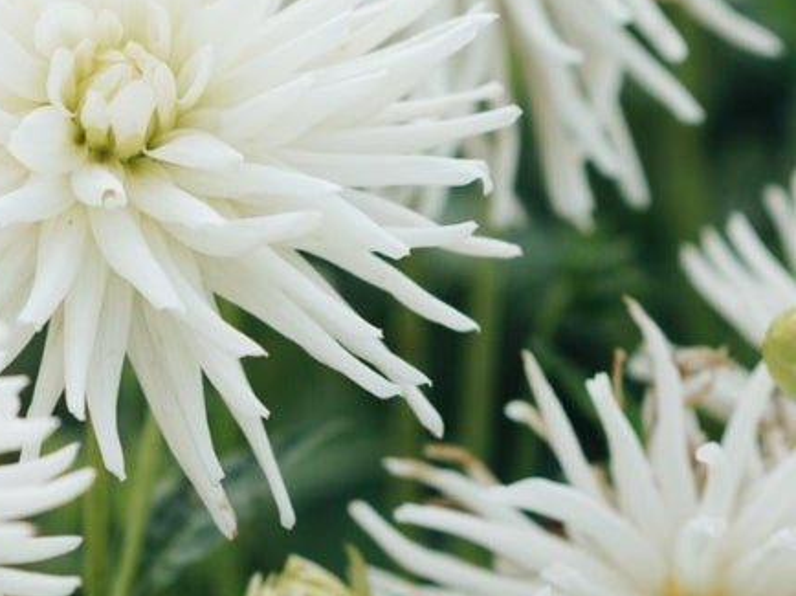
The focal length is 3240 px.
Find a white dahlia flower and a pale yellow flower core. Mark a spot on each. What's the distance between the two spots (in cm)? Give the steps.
White dahlia flower: at (132, 101), depth ≈ 49.6 cm
Pale yellow flower core: at (110, 83), depth ≈ 50.1 cm
Gap in the image plane ≈ 0.4 cm
Depth gap = 50.1 − 49.6 = 0.5 cm
Distance = √(gap in the image plane² + depth gap²) = √(0.4² + 0.5²) = 0.6 cm
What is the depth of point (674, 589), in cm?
53.7
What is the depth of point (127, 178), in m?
0.503
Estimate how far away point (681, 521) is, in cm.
53.6
